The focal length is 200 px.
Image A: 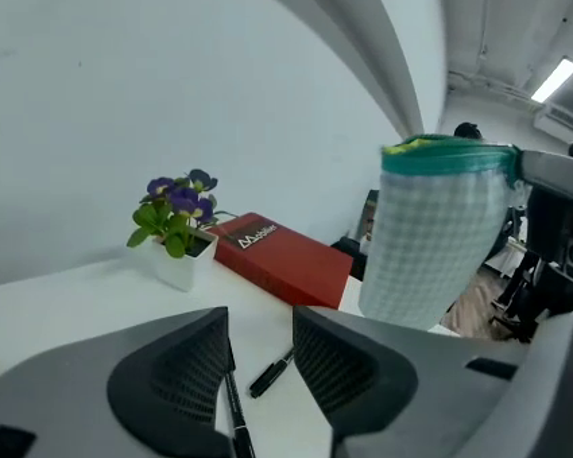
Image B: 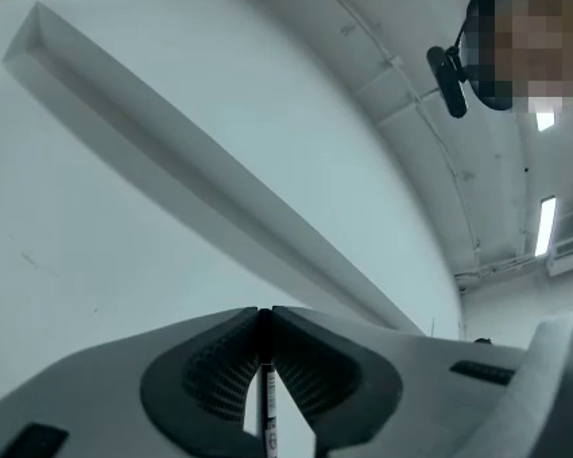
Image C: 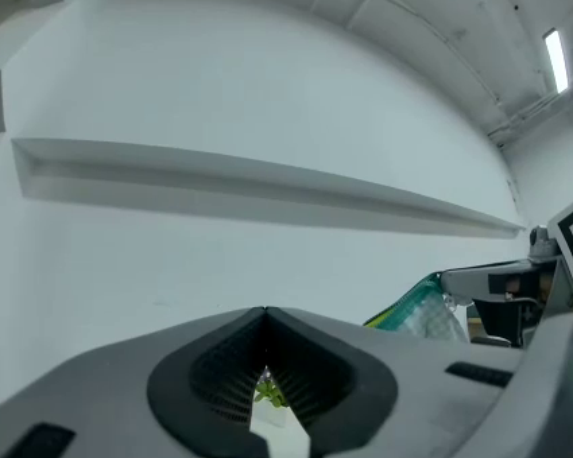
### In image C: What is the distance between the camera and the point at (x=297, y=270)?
74.7 cm.

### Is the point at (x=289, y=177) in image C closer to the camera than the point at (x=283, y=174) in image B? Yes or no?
No.

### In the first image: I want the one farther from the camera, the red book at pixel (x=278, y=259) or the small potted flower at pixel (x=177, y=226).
The red book.

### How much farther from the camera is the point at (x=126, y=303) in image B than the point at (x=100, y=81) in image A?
16.8 cm.

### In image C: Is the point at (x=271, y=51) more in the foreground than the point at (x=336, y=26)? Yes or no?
Yes.

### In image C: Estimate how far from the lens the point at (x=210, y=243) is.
64.5 cm.

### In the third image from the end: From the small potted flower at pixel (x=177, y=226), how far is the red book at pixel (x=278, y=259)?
17.8 cm.

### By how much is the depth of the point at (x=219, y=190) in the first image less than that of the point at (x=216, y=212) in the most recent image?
20.0 cm.

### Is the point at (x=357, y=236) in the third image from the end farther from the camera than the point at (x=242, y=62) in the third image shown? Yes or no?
Yes.

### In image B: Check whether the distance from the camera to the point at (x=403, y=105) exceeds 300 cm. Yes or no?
No.

